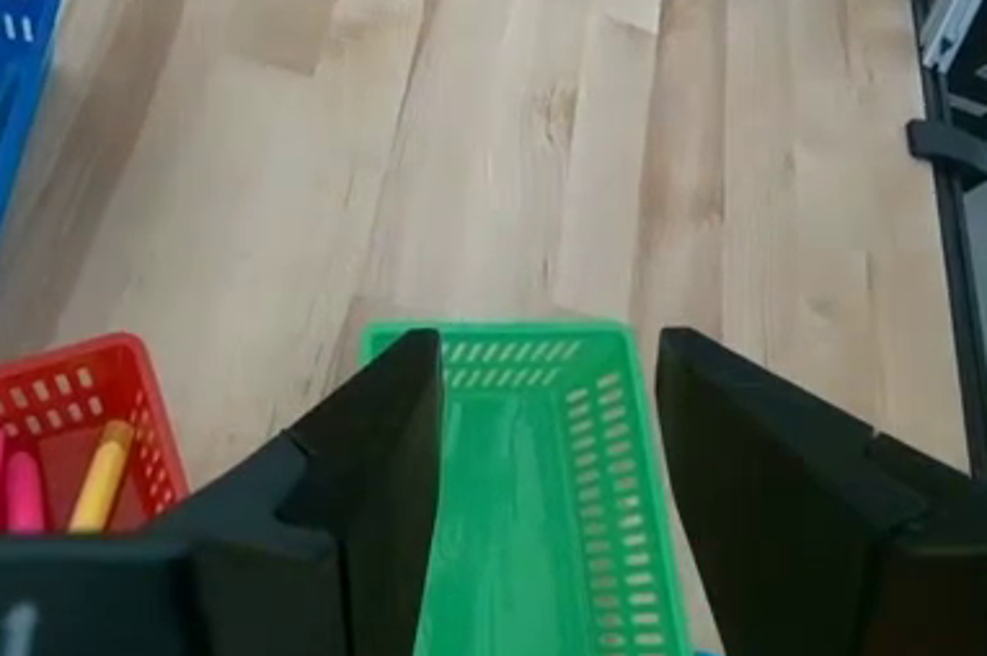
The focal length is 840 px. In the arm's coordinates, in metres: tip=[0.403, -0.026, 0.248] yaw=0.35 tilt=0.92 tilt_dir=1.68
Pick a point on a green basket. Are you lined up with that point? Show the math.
Green basket: pixel (538, 492)
Spot straight below the gripper: (311, 597)
Gap right in the picture ≈ 0.091 m
Gap up in the picture ≈ 0.045 m
Picture right, in the arm's axes = (cos(yaw), sin(yaw)) = (cos(0.35), sin(0.35)) = (0.939, 0.343)
Picture up, in the arm's axes = (-sin(yaw), cos(yaw)) = (-0.343, 0.939)
Move = gap right · picture right + gap up · picture up = 0.091 · (0.939, 0.343) + 0.045 · (-0.343, 0.939) = (0.070, 0.073) m
New position = tip + move = (0.403, -0.026) + (0.070, 0.073) = (0.473, 0.047) m
Distance to move = √(0.070² + 0.073²) = 0.101 m
Lined up (within 0.02 m)? 0.101 ≥ 0.02, so no
